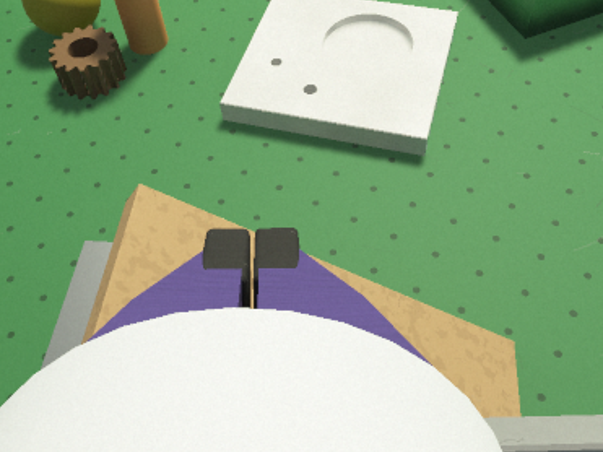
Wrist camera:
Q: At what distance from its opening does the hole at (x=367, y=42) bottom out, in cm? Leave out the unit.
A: 0.4
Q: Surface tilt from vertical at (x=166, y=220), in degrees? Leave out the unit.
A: 55
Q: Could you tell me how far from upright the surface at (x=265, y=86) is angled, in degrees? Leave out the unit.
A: 90
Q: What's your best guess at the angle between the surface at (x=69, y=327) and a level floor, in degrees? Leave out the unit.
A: 0
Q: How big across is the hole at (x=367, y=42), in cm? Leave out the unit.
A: 4.5
